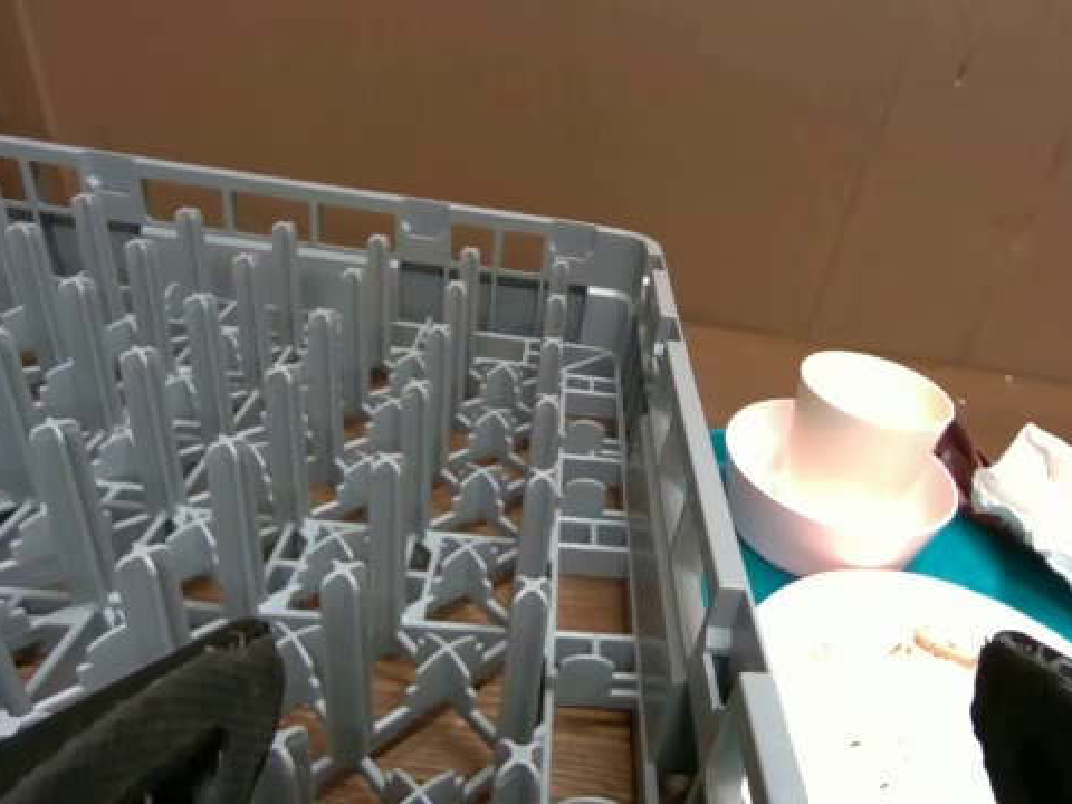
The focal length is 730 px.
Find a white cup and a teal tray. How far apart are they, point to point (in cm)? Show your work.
White cup: at (869, 387), depth ≈ 37.2 cm
Teal tray: at (970, 559), depth ≈ 39.5 cm
Offset across the image ≈ 11.3 cm
Depth offset = 39.5 - 37.2 = 2.3 cm
Total distance = √(offset across the image² + depth offset²) = √(11.3² + 2.3²) = 11.5 cm
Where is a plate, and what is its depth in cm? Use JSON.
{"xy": [876, 695], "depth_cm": 29.6}
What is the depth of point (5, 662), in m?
0.214
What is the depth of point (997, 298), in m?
0.610
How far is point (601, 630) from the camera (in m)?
0.311
